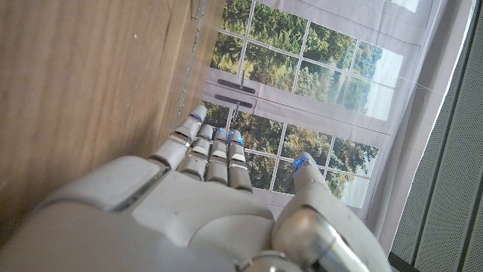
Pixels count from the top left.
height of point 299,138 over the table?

35.7 cm

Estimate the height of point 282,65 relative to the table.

22.6 cm

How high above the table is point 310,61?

32.0 cm

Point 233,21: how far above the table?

3.5 cm

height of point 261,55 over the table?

15.0 cm

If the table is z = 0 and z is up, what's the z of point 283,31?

20.3 cm

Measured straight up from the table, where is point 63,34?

0.0 cm

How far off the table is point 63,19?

0.0 cm

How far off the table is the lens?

6.8 cm

